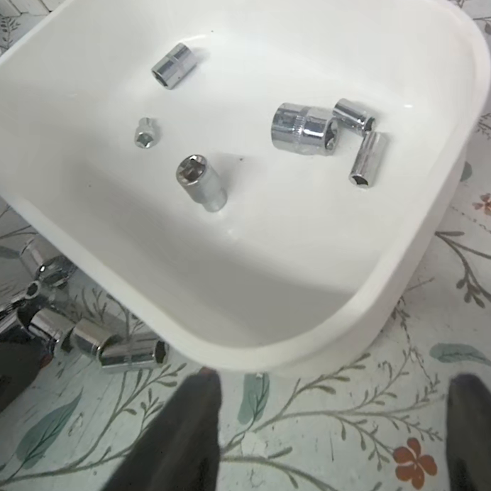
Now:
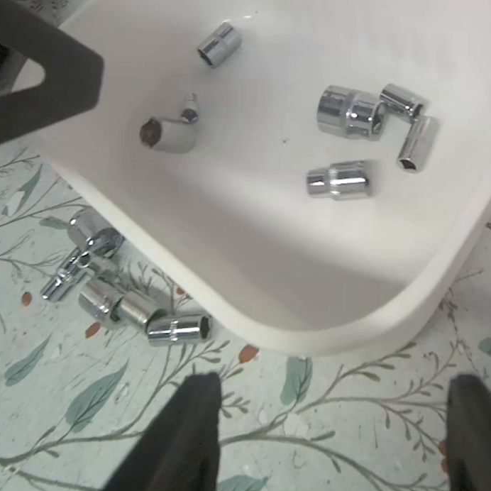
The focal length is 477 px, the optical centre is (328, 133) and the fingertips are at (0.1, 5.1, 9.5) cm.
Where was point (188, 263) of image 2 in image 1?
[138, 287]
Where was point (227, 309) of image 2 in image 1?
[179, 331]
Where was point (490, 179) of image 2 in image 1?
[433, 187]
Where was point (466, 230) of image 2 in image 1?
[410, 237]
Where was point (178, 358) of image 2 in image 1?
[134, 384]
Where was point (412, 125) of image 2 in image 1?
[364, 138]
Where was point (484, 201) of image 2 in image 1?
[427, 209]
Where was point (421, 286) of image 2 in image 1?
[367, 294]
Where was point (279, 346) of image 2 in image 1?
[234, 365]
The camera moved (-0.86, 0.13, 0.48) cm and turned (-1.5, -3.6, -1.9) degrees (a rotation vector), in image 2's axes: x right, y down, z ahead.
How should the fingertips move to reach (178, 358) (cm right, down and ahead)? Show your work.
Match in image 1: (134, 384)
Lens distortion: small
Without the rotation = (134, 384) rotated by (1.5, 3.6, 1.9) degrees = (163, 357)
Parallax in x = 163 - 178 = -15 px
Pixels from centre = 163 - 328 = -165 px
Depth = (focal length × move right - pixels from centre × move ahead) / parallax = (477 × (-0.86) - (-165) × 0.48) / (-15) = (-410.22 - (-79.2)) / (-15) = -331.02 / (-15) = 22.1 cm
Right of the camera ≈ -7.0 cm
Down from the camera ≈ 9.8 cm
Offset = (right, down, depth) - fingertips = (-7.0, 9.8, 22.1) - (0.1, 5.1, 9.5) = (-7.1, 4.7, 12.6) cm
Between the fingers? no
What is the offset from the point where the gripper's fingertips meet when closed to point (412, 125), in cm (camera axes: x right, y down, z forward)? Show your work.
Match in image 1: (364, 138)
Lens distortion: small
Without the rotation = (364, 138) rotated by (1.5, 3.6, 1.9) degrees = (394, 127)
Parallax in x = 394 - 412 = -18 px
Pixels from centre = 394 - 328 = 66 px
Depth = (focal length × move right - pixels from centre × move ahead) / parallax = (477 × (-0.86) - 66 × 0.48) / (-18) = (-410.22 - 31.68) / (-18) = -441.9 / (-18) = 24.5 cm
Right of the camera = (x - centre x) × depth / focal length = (412 - 328) × 24.5 / 477 = 4.3 cm
Down from the camera = (y - centre y) × depth / focal length = (125 - 133) × 24.5 / 477 = -0.4 cm
Offset = (right, down, depth) - fingertips = (4.3, -0.4, 24.5) - (0.1, 5.1, 9.5) = (4.2, -5.5, 15.0) cm
Between the fingers? no
